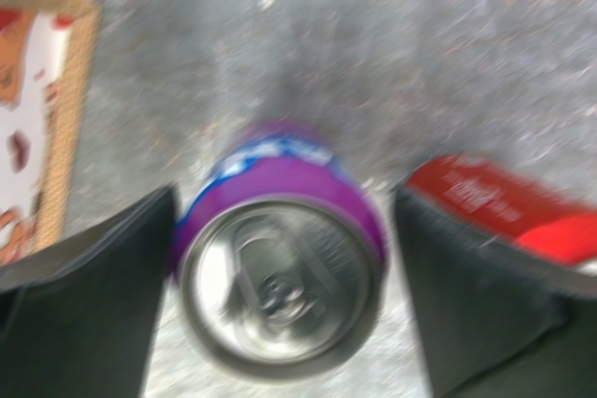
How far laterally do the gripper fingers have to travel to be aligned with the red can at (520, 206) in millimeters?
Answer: It comes to 79 mm to the right.
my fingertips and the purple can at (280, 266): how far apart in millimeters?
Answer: Distance is 41 mm.
